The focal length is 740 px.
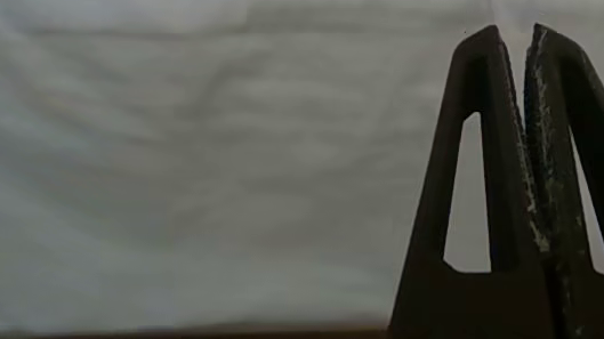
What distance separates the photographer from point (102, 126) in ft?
1.32

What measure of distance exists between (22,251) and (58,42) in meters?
0.15

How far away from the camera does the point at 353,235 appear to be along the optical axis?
0.43 meters

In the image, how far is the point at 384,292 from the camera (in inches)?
17.78

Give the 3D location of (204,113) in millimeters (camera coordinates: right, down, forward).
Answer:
(-46, -29, 385)

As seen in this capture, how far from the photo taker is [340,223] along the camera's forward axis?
16.68 inches

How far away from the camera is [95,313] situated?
494mm

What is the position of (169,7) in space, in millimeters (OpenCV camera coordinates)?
(-59, -75, 353)

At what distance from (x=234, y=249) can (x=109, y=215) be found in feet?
0.23

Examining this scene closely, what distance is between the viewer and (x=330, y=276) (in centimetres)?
45.4

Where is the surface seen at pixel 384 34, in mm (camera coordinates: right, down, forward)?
(37, -62, 336)

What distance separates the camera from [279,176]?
0.41m

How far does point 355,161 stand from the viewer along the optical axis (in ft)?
1.27

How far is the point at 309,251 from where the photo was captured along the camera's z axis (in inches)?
17.47

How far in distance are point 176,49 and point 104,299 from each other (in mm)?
192
